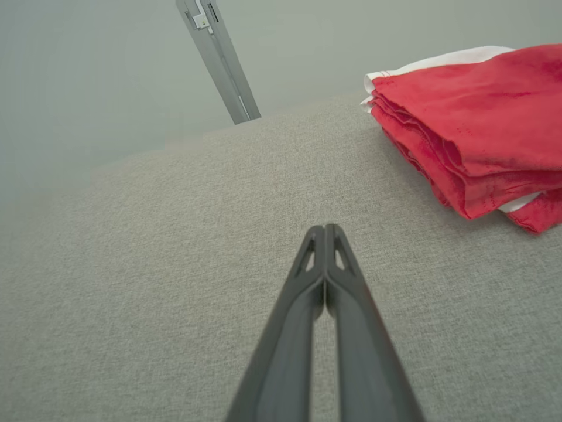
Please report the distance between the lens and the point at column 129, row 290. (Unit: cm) 23.9cm
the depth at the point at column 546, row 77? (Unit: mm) 173mm
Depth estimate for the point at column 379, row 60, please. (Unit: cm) 59.9cm
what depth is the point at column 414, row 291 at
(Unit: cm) 15.9cm
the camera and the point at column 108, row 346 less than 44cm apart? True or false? true
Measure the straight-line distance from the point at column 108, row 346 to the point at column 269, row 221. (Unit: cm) 14.2cm
